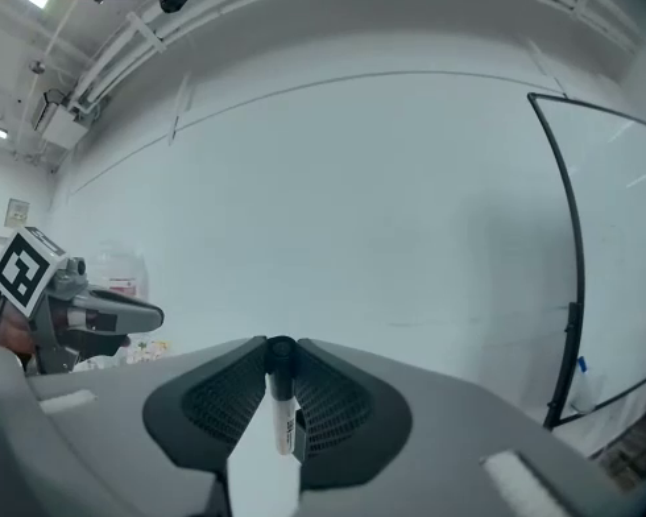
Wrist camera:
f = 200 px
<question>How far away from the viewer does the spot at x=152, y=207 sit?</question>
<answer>908 mm.</answer>
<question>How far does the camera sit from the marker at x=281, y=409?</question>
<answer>113 mm.</answer>
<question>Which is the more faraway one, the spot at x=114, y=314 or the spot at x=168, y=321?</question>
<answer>The spot at x=168, y=321.</answer>
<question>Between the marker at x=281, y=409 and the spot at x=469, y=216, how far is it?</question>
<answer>793 mm.</answer>
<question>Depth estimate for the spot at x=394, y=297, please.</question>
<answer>665 mm.</answer>
